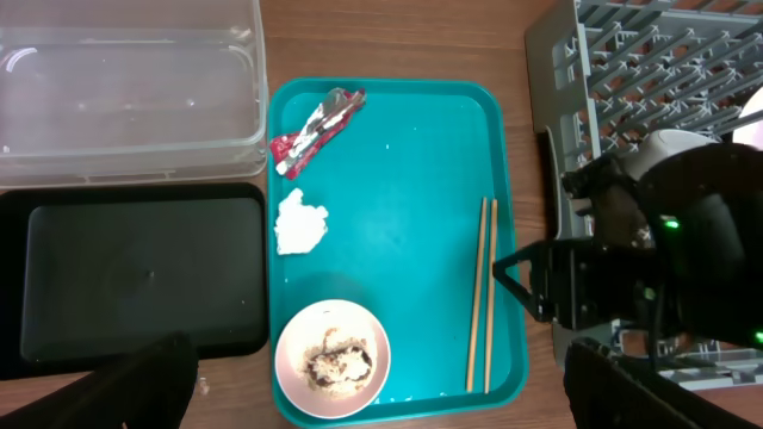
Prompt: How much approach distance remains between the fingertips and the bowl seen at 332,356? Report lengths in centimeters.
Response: 24.0

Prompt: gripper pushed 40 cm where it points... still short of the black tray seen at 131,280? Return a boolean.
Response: false

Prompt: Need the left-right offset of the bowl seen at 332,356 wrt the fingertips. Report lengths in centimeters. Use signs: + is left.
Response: +5.5

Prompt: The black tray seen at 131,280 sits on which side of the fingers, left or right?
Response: left

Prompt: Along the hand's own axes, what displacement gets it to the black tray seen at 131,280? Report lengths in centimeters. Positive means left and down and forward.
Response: [+27.9, +18.1, +28.1]

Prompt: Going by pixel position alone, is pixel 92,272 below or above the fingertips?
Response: above

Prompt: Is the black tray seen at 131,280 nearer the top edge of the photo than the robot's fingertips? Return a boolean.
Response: true

